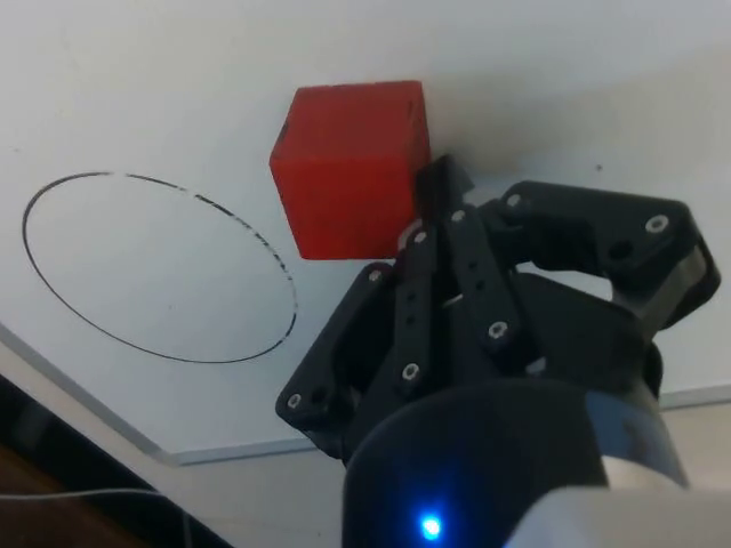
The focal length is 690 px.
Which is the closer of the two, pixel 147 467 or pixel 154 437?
pixel 154 437

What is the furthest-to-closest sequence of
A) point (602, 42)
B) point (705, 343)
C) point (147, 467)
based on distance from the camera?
point (147, 467)
point (705, 343)
point (602, 42)

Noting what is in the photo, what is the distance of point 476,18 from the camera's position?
0.244 m

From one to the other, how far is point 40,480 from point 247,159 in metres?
0.594

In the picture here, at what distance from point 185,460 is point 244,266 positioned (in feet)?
0.820

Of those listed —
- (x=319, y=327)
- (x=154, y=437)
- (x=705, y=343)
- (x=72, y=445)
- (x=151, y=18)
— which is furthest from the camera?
(x=72, y=445)

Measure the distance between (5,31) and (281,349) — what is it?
0.715 ft

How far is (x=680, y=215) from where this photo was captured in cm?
15.0

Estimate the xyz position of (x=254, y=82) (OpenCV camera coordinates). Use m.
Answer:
(-0.045, -0.081, 0.279)

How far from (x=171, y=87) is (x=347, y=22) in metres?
0.082

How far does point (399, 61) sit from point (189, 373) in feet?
0.898

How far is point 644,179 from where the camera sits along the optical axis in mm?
284

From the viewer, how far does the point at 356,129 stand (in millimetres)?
259

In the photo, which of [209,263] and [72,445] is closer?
[209,263]

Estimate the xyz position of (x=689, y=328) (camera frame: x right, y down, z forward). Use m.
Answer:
(0.160, 0.021, 0.348)

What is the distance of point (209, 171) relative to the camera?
0.319m

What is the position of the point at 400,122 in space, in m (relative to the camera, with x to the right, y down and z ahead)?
(0.012, -0.061, 0.259)

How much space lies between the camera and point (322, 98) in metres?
0.267

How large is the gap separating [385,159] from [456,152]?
0.057 meters

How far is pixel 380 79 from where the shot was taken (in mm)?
268

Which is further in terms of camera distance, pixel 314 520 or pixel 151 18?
pixel 314 520

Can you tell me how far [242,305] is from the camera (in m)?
0.390

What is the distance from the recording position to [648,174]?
28.1cm
